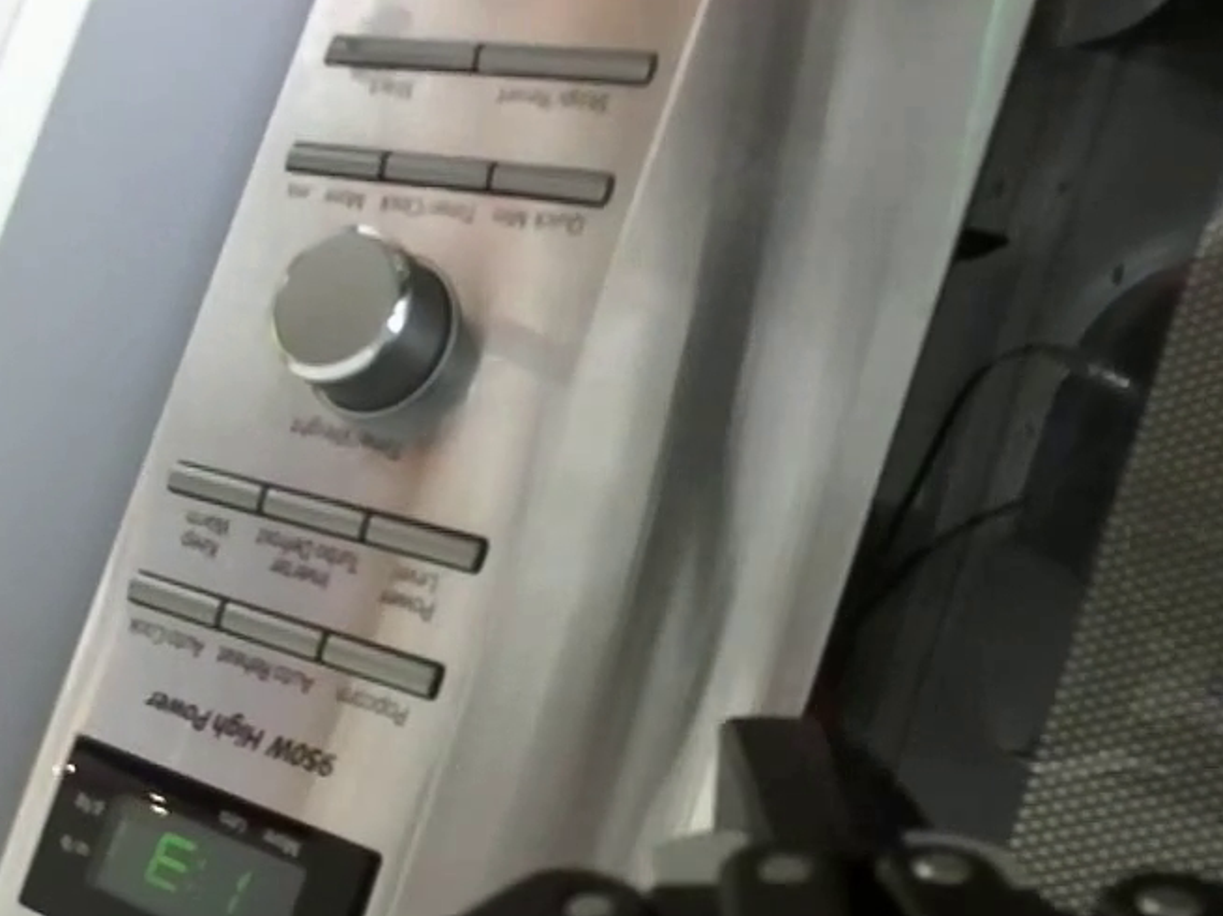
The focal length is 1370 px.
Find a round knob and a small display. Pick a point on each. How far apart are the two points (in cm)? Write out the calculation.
Round knob: at (361, 298), depth ≈ 22.1 cm
Small display: at (187, 872), depth ≈ 23.2 cm
Gap across the image ≈ 9.9 cm
Depth gap = 23.2 - 22.1 = 1.1 cm
Straight-line distance = √(gap across the image² + depth gap²) = √(9.9² + 1.1²) = 10.0 cm
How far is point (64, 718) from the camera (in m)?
0.252
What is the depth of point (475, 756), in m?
0.211
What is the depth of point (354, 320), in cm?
22.1
